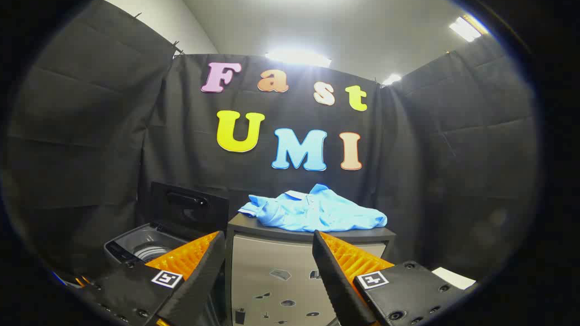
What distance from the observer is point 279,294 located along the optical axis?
1.085ft

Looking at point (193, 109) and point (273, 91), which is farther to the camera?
point (273, 91)

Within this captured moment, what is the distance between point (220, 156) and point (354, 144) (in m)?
0.922

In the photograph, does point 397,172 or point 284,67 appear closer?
point 397,172

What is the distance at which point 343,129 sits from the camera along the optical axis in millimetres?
1250

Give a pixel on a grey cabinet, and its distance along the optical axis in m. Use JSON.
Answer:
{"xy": [297, 283], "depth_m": 0.332}

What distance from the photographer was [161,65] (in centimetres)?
95.0

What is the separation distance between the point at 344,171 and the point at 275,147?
0.499 metres

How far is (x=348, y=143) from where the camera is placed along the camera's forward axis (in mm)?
1226

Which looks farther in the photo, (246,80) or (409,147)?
(246,80)

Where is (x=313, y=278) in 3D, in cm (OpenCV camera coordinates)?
(6.0, 30.1, 33.4)

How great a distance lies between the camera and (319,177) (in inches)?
46.55

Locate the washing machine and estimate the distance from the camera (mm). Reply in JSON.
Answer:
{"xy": [147, 245], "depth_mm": 501}

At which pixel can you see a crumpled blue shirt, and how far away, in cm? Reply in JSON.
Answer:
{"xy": [314, 211], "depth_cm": 47.8}

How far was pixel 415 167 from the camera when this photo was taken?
3.172 ft

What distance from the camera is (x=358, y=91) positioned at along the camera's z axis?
53.72 inches

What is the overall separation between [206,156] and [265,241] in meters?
0.927

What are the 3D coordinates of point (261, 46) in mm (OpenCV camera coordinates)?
(-424, -2221, 2418)

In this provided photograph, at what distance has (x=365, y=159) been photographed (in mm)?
1219

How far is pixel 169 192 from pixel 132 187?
0.539m
